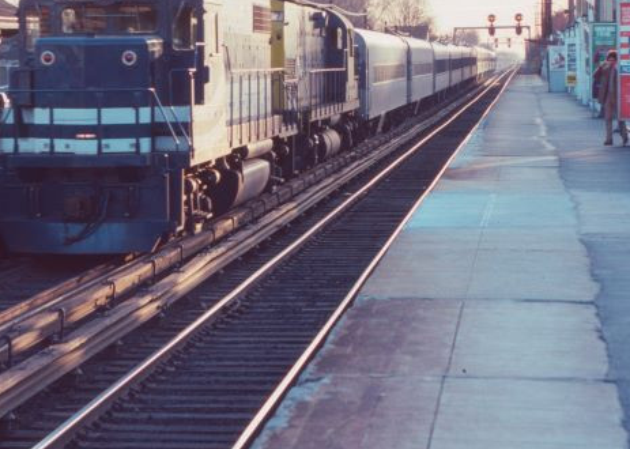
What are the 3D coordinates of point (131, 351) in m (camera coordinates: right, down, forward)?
(-1.57, 1.09, 11.91)

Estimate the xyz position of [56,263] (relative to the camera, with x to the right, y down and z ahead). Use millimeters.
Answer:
(-3212, 480, 17196)

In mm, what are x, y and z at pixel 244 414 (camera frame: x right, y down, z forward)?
(-494, 1318, 9743)

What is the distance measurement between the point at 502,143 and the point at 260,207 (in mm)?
15891

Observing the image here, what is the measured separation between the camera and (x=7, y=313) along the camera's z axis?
13232 millimetres

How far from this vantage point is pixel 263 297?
14710 mm

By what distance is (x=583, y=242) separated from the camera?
17.1m

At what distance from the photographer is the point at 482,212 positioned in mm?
20638

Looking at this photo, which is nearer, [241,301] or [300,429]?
[300,429]

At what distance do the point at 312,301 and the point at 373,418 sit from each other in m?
5.54

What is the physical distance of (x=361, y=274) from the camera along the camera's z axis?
1593cm

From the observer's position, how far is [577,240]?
17.4 meters

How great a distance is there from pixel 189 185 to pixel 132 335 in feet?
15.7

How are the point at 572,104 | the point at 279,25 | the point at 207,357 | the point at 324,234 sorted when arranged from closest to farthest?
1. the point at 207,357
2. the point at 324,234
3. the point at 279,25
4. the point at 572,104

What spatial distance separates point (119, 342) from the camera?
479 inches

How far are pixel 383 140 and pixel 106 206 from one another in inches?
1013

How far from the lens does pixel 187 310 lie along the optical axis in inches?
546

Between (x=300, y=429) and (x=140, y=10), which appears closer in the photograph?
(x=300, y=429)

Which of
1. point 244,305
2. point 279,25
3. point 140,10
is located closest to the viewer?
point 244,305

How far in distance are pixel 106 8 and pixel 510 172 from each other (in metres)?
12.4

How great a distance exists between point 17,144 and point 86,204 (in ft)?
3.54

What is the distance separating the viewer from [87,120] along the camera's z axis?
1584 cm

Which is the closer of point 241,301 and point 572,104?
point 241,301
